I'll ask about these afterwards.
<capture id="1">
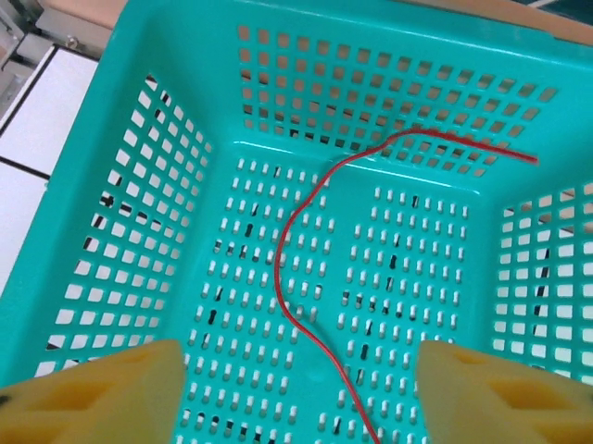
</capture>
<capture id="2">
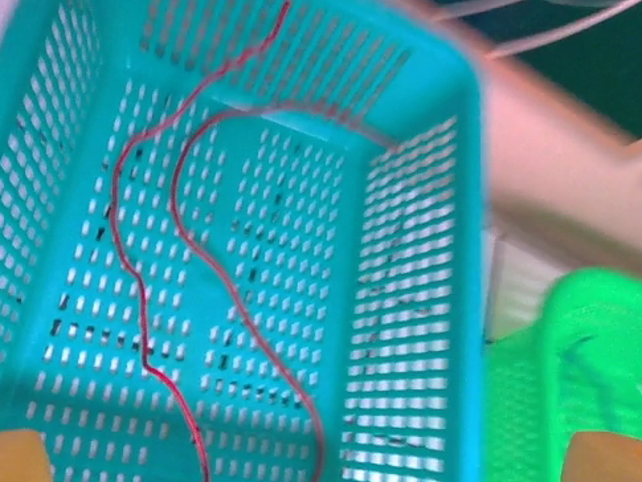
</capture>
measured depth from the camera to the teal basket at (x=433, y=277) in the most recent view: 31 cm
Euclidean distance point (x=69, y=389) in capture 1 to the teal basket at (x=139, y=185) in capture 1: 13 cm
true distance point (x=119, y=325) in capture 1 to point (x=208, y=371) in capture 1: 6 cm
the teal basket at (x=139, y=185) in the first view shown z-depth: 18 cm
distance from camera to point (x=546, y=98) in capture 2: 38 cm
